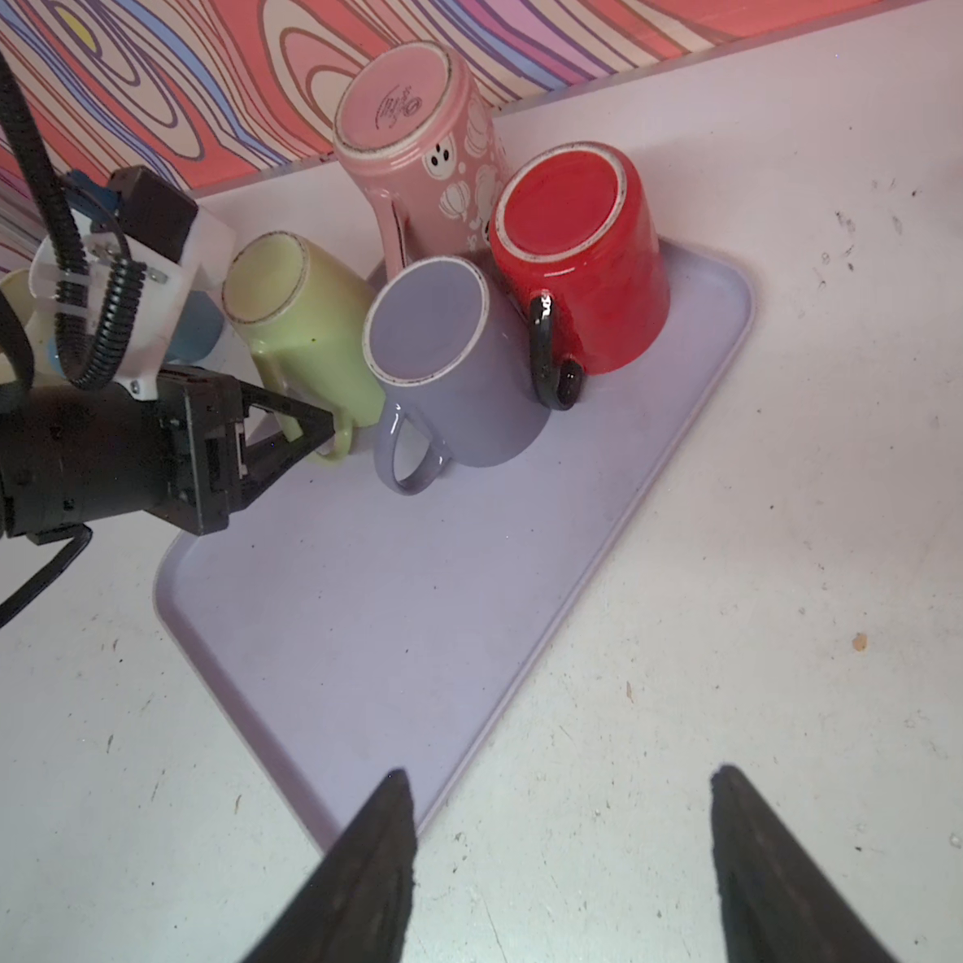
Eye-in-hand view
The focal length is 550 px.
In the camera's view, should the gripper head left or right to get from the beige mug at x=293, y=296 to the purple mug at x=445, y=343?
right

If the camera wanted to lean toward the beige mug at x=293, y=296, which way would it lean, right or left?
left

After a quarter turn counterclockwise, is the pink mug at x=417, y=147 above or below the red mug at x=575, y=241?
below

